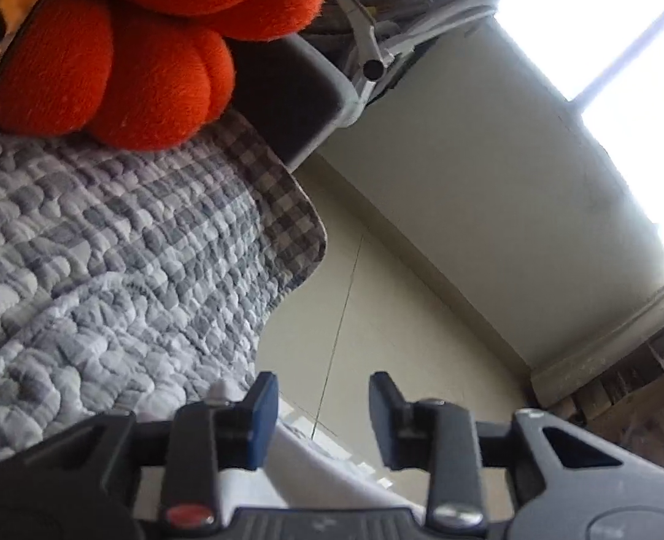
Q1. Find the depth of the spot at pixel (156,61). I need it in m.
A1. 0.29 m.

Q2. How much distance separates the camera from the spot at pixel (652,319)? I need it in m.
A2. 1.88 m.

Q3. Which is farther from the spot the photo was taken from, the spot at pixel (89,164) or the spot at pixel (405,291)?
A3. The spot at pixel (405,291).

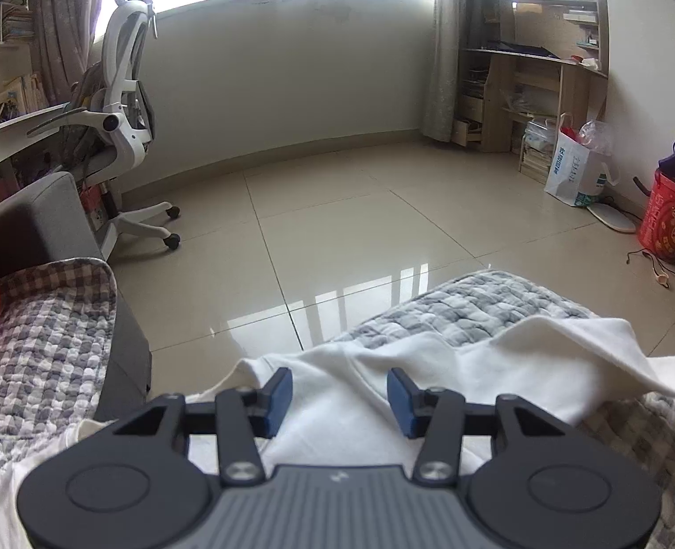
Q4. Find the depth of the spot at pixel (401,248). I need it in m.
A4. 1.06 m.

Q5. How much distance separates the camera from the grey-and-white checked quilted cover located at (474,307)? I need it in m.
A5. 0.25 m.

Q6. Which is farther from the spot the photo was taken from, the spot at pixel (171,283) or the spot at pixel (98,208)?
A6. The spot at pixel (98,208).

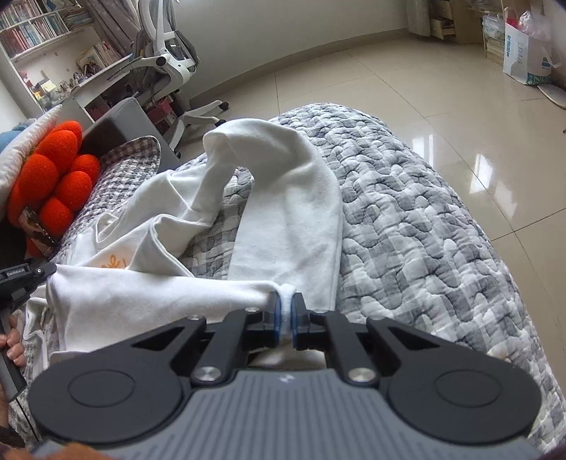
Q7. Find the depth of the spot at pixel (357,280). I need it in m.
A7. 0.17 m.

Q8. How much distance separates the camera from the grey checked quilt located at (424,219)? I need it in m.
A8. 0.19 m.

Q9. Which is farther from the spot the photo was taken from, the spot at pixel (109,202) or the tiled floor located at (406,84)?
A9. The tiled floor located at (406,84).

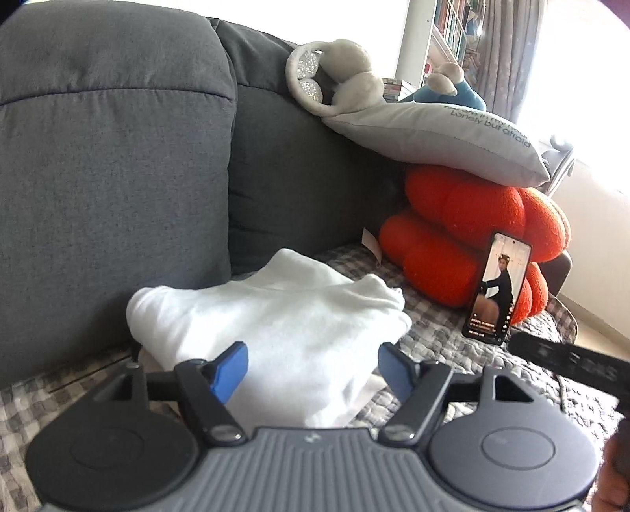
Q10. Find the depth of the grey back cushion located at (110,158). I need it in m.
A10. 0.20 m.

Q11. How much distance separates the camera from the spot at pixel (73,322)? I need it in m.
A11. 0.19 m.

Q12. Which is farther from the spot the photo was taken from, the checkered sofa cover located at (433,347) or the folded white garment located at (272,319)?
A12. The checkered sofa cover.

